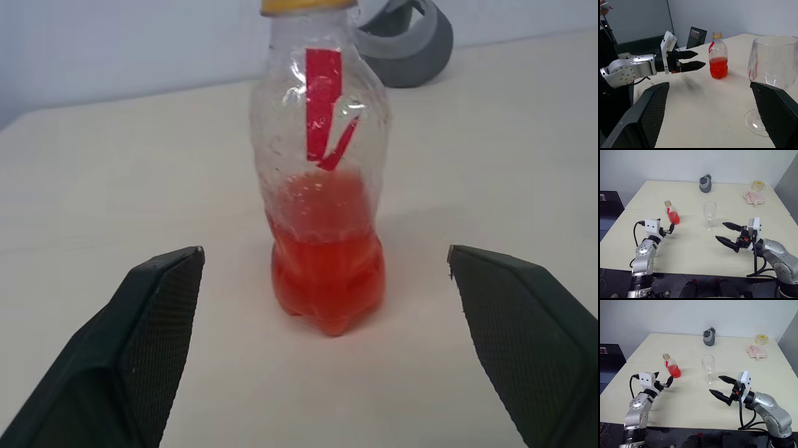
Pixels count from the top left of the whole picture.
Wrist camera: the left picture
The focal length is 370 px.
> Depth estimate for the point at (284, 264), please. (in m)
The depth is 0.168 m.
> Depth to the point at (356, 365), please. (in m)
It's roughly 0.181 m from the lens.
> What's the distance to the point at (299, 275) from the camera position? (in m)
I'd estimate 0.164 m.
